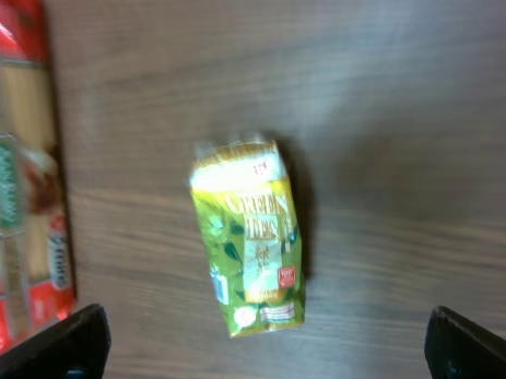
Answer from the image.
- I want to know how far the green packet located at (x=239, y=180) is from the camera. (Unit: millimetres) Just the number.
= 214
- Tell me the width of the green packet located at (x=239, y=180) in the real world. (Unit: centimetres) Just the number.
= 6.1
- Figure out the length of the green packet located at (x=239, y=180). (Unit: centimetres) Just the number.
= 12.6
